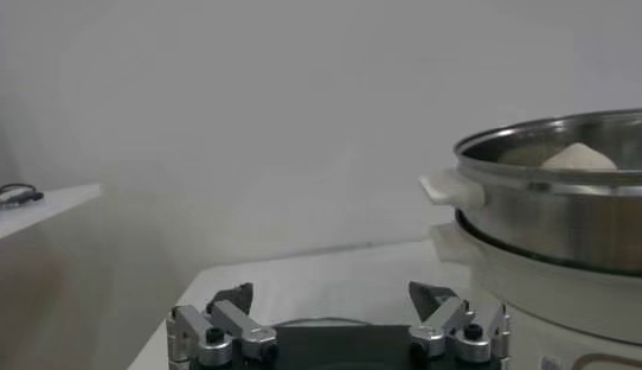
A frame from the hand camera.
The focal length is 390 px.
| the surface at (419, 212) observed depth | 29.0 inches. |
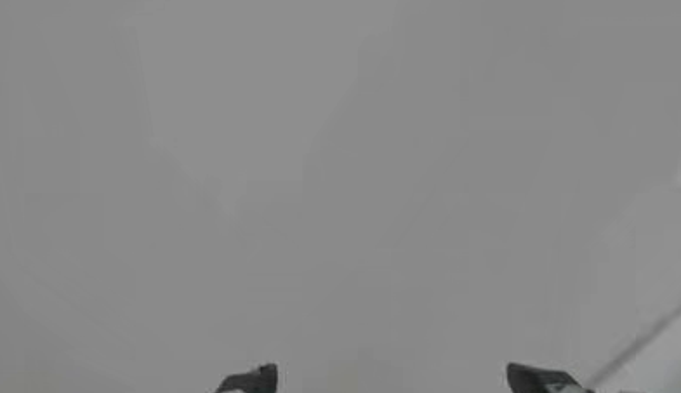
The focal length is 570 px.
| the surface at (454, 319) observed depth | 26.9 inches. |
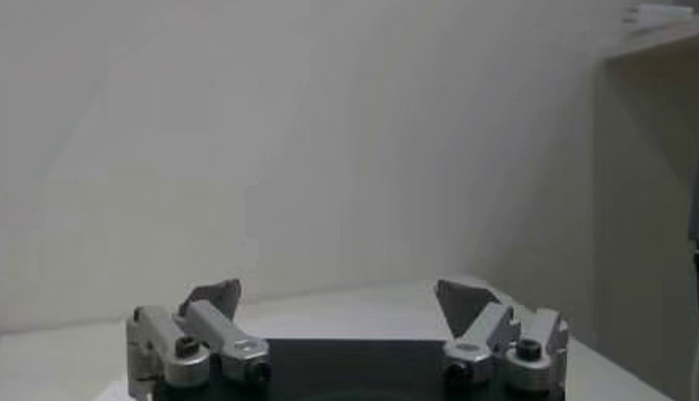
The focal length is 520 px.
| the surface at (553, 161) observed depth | 31.5 inches. |
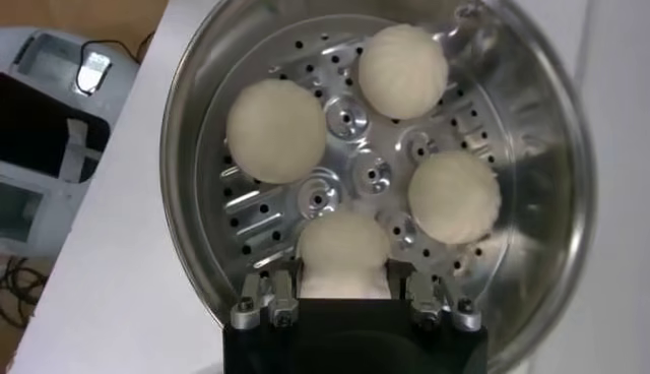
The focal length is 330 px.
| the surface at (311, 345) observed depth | 5.1 inches. |
